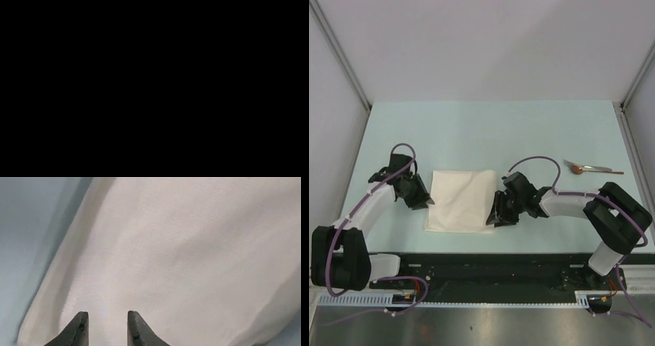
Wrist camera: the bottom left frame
<question>how far from the napkin at pixel (208, 233) are the gripper tips right now
Answer in a sentence.</question>
<answer>The gap is 3.9 inches.</answer>
